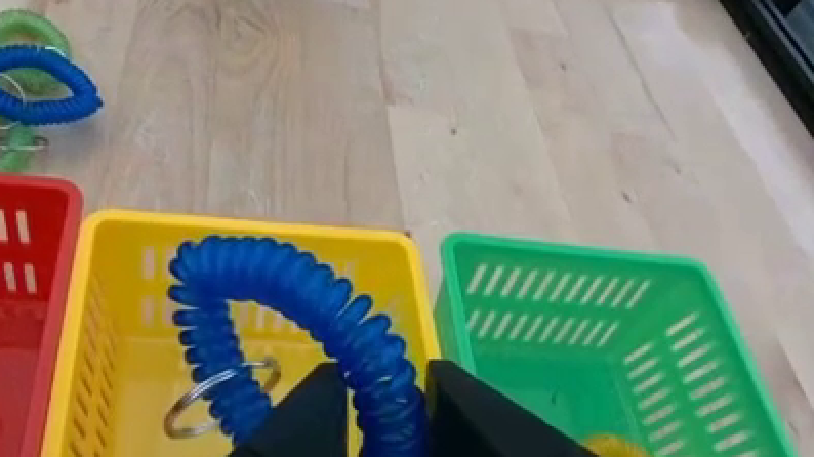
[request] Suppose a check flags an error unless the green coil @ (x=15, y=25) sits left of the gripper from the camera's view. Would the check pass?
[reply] Yes
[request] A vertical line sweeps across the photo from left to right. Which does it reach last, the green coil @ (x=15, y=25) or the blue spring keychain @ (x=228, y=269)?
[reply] The blue spring keychain
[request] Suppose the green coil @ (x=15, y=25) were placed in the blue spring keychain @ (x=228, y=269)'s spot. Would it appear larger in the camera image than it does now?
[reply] Yes
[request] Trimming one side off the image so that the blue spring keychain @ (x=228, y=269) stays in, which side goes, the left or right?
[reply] Right
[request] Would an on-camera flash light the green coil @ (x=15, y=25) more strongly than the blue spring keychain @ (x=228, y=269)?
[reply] No
